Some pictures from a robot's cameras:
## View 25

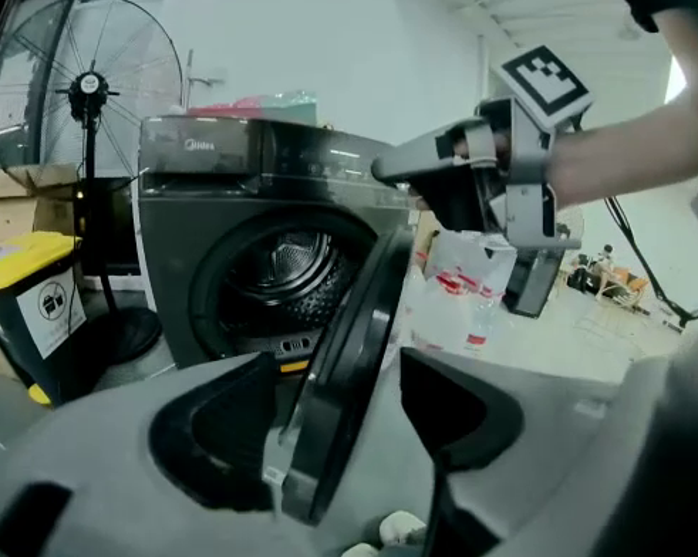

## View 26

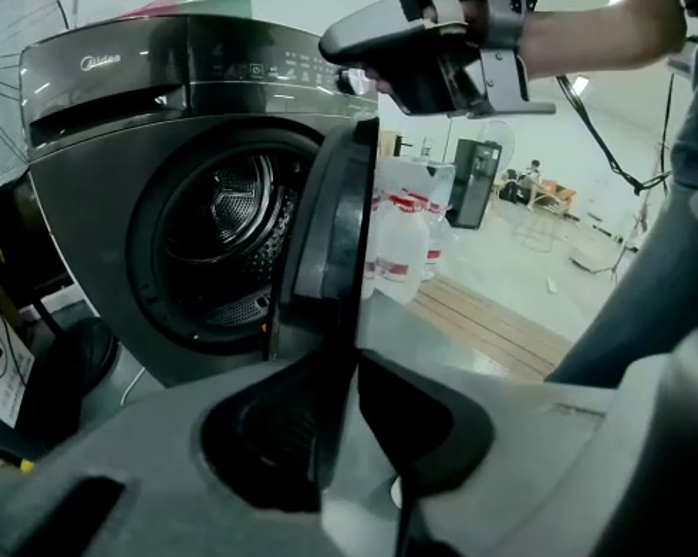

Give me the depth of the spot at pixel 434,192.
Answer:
Approximately 134.7 cm
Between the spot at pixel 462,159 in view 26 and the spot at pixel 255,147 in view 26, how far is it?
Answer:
Approximately 262.3 cm
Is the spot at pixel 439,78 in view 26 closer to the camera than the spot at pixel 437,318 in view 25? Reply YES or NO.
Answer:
YES
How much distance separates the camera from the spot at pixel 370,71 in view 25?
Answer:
Approximately 88.8 cm
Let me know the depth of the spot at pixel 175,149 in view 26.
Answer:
Approximately 17.8 cm
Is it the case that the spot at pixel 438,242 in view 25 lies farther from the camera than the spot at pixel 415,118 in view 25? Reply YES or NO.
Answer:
YES
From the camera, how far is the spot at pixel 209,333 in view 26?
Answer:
Approximately 36.7 cm
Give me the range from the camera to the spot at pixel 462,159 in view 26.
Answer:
Approximately 210.0 cm
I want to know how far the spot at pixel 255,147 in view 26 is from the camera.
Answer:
Approximately 25.1 cm
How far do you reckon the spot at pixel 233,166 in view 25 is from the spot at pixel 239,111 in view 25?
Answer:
Approximately 10.1 cm
